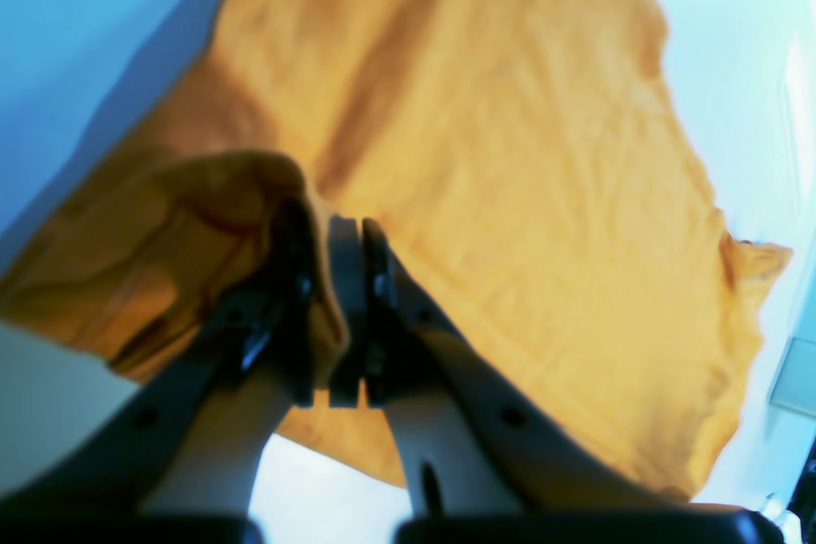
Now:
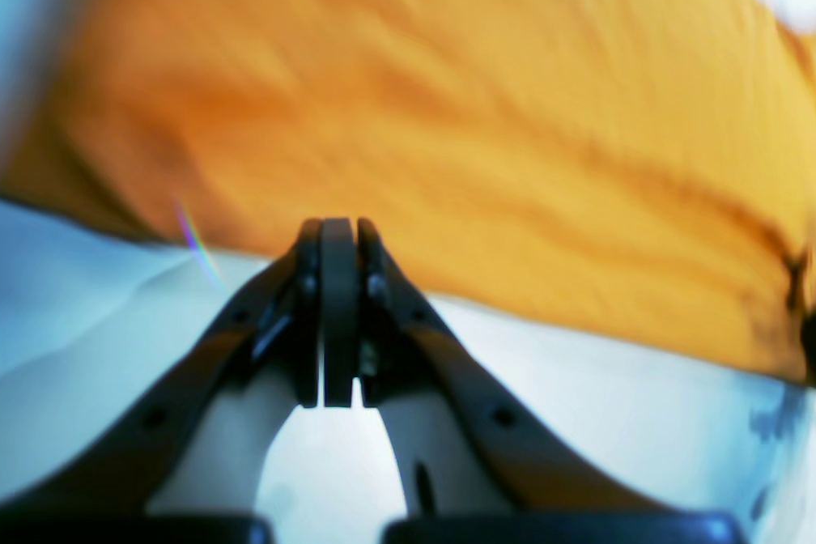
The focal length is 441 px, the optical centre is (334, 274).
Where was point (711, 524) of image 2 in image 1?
on the gripper
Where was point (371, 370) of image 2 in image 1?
on the gripper
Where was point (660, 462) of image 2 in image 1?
out of view
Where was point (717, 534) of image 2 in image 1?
on the gripper
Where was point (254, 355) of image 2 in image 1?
on the gripper
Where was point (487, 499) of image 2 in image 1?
on the gripper
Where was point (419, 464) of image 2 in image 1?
on the gripper
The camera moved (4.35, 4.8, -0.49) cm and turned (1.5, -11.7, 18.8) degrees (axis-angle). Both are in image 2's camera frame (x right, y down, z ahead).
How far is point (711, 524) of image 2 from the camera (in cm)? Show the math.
In image 1: it moves with the camera, so can't triangulate
Depth ≈ 3.9 cm
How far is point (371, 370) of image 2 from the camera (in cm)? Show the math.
In image 1: it moves with the camera, so can't triangulate
Depth ≈ 9.8 cm
